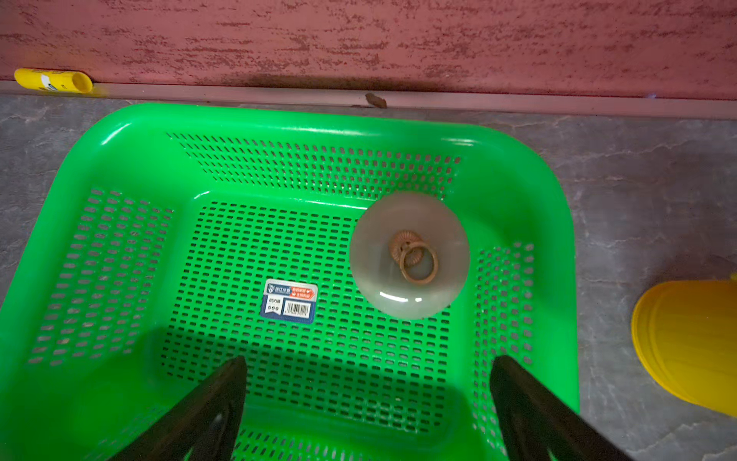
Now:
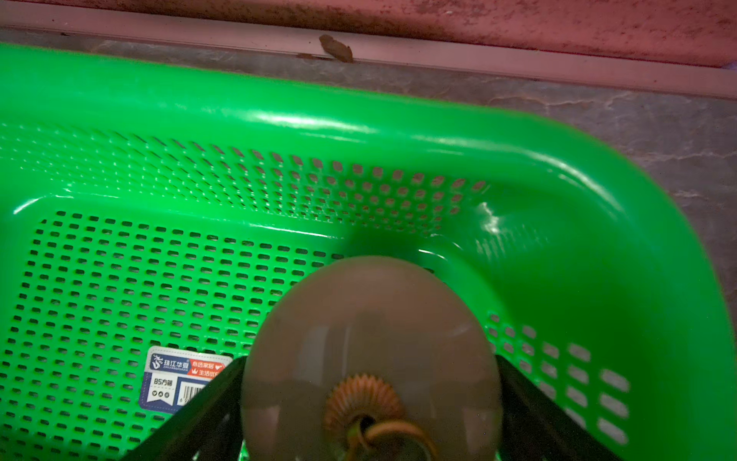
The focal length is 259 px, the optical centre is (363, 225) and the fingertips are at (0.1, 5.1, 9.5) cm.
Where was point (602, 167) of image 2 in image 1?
[509, 146]
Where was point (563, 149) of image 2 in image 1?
[492, 138]
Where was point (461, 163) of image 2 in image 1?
[444, 147]
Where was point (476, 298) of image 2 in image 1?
[482, 238]
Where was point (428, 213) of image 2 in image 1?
[436, 184]
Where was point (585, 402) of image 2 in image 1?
[519, 265]
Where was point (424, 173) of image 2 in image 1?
[426, 154]
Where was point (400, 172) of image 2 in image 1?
[413, 154]
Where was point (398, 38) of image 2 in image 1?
[415, 92]
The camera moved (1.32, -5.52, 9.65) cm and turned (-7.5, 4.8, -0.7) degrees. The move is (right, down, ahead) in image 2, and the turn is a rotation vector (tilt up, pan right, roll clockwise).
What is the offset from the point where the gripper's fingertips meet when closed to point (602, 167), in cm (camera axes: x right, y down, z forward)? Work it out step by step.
Same point in image 1: (509, 146)
Lens distortion: small
Corrected for the turn = (509, 146) rotated by (7.5, -4.8, 0.7) degrees = (489, 113)
Disparity in x = 489 - 602 = -113 px
Pixels from centre = 489 - 363 = 126 px
Depth = (focal length * move right - pixels from centre * move ahead) / disparity = (259 * 1.32 - 126 * 9.65) / (-113) = (341.88 - 1215.9) / (-113) = -874.02 / (-113) = 7.7 cm
Right of the camera = (x - centre x) * depth / focal length = (602 - 363) * 7.7 / 259 = 7.1 cm
Down from the camera = (y - centre y) * depth / focal length = (167 - 225) * 7.7 / 259 = -1.7 cm
Offset = (right, down, depth) - fingertips = (7.1, -1.7, 7.7) - (0.1, 5.1, 9.5) = (7.0, -6.8, -1.8) cm
Between the fingers? no
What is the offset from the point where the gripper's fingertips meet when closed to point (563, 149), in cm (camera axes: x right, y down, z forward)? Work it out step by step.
Same point in image 1: (492, 138)
Lens distortion: small
Corrected for the turn = (492, 138) rotated by (7.5, -4.8, 0.7) degrees = (473, 104)
Disparity in x = 473 - 563 = -90 px
Pixels from centre = 473 - 363 = 110 px
Depth = (focal length * move right - pixels from centre * move ahead) / disparity = (259 * 1.32 - 110 * 9.65) / (-90) = (341.88 - 1061.5) / (-90) = -719.62 / (-90) = 8.0 cm
Right of the camera = (x - centre x) * depth / focal length = (563 - 363) * 8.0 / 259 = 6.2 cm
Down from the camera = (y - centre y) * depth / focal length = (149 - 225) * 8.0 / 259 = -2.3 cm
Offset = (right, down, depth) - fingertips = (6.2, -2.3, 8.0) - (0.1, 5.1, 9.5) = (6.1, -7.4, -1.5) cm
Between the fingers? no
